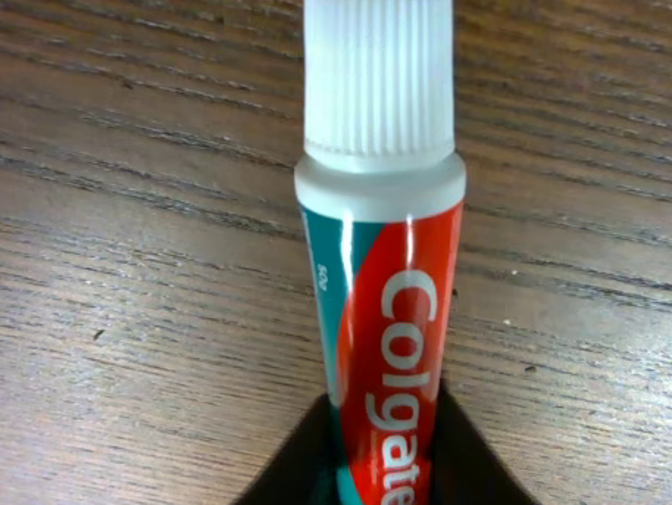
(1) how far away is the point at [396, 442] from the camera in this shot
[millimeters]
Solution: 73 mm
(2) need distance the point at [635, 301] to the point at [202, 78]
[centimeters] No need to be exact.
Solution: 8 cm
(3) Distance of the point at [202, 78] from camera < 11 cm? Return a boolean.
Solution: True
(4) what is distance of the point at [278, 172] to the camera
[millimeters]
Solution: 76 mm
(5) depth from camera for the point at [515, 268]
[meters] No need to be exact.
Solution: 0.08 m
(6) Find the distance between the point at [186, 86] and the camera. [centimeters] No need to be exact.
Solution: 7 cm
